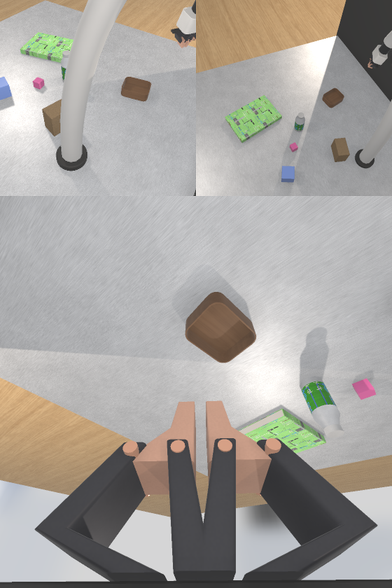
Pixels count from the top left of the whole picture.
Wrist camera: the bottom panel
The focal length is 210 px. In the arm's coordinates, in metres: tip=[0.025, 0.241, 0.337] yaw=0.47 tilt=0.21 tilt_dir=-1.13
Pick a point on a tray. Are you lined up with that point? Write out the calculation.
Tray: at (219, 329)
Going straight down, the gripper lands at: (197, 242)
Offset right in the image ≈ 0.036 m
Offset up in the image ≈ -0.126 m
Image right, in the arm's axes = (cos(yaw), sin(yaw)) = (cos(0.47), sin(0.47)) = (0.892, 0.453)
Image up, in the arm's axes = (-sin(yaw), cos(yaw)) = (-0.453, 0.892)
Move = offset right · image right + offset up · image up = 0.036 · (0.892, 0.453) + (-0.126) · (-0.453, 0.892) = (0.089, -0.096) m
Target = tip + move = (0.025, 0.241) + (0.089, -0.096) = (0.114, 0.145) m
Distance to move = √(0.089² + (-0.096)²) = 0.131 m
Lined up (within 0.02 m)? 0.131 ≥ 0.02, so no
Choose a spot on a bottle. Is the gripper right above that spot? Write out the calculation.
Bottle: at (322, 406)
Going straight down, the gripper lands at: (197, 242)
Offset right in the image ≈ 0.239 m
Offset up in the image ≈ -0.257 m
Image right, in the arm's axes = (cos(yaw), sin(yaw)) = (cos(0.47), sin(0.47)) = (0.892, 0.453)
Image up, in the arm's axes = (-sin(yaw), cos(yaw)) = (-0.453, 0.892)
Move = offset right · image right + offset up · image up = 0.239 · (0.892, 0.453) + (-0.257) · (-0.453, 0.892) = (0.330, -0.121) m
Target = tip + move = (0.025, 0.241) + (0.330, -0.121) = (0.355, 0.120) m
Distance to move = √(0.330² + (-0.121)²) = 0.351 m
Lined up (within 0.02 m)? 0.351 ≥ 0.02, so no
